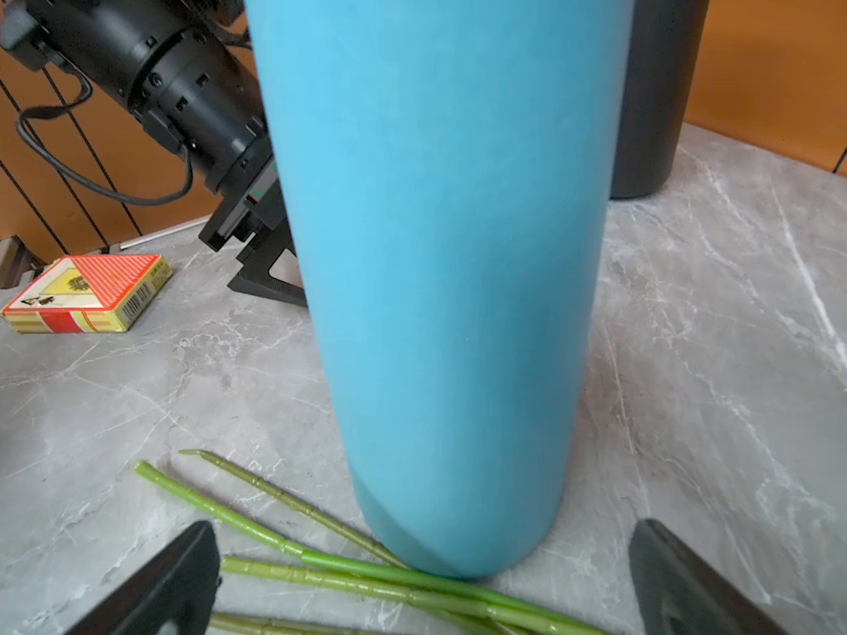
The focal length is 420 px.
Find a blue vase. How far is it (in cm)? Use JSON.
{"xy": [441, 261], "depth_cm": 8.7}
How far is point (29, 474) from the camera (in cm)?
23.4
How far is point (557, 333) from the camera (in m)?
0.107
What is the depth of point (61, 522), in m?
0.213
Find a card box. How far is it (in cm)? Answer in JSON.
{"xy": [89, 295], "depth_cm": 31.6}
